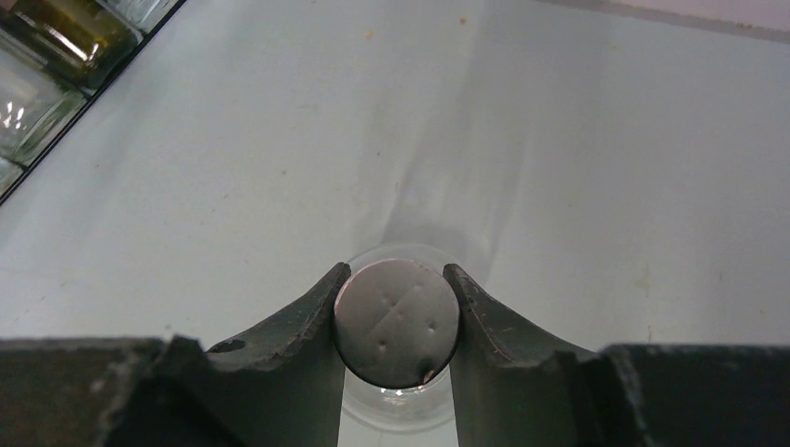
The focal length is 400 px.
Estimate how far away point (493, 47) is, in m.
0.402
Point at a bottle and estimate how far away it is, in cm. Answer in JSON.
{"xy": [70, 30], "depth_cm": 33.9}
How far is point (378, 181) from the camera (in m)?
0.363
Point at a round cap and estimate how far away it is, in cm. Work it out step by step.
Position in the image: (396, 304)
Edges: (396, 259), (396, 388)
Size in the image = 388 − 259 = 129 px
Actual size ≈ 3.1 cm
Depth = focal length × actual size / size in the image = 400 × 3.1 / 129 = 9.6 cm
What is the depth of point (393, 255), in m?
0.343
